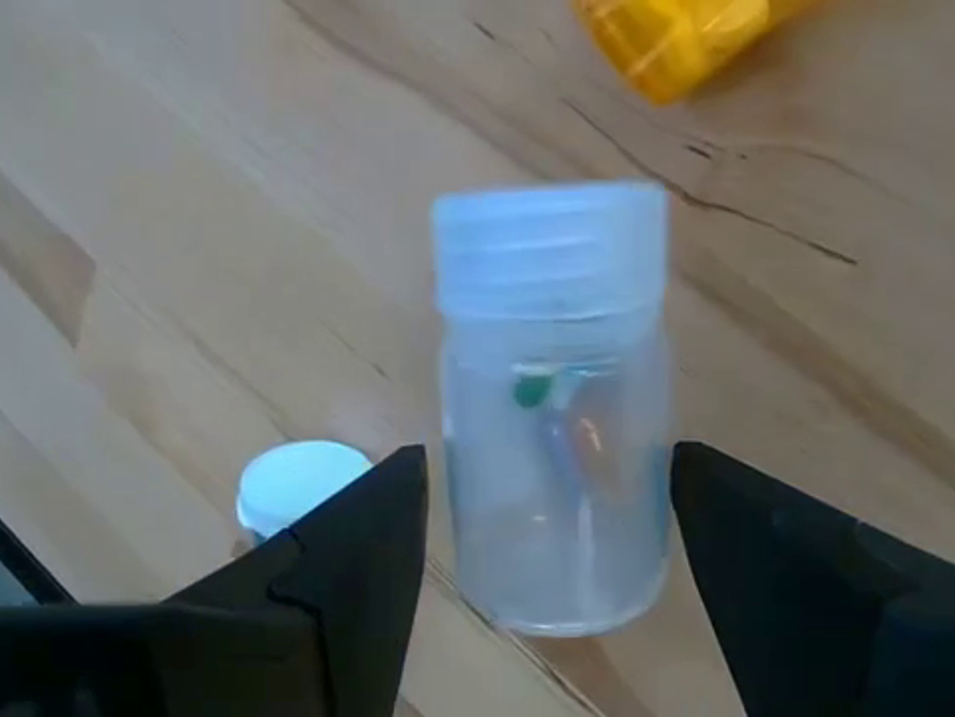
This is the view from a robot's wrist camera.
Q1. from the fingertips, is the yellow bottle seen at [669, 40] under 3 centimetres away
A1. no

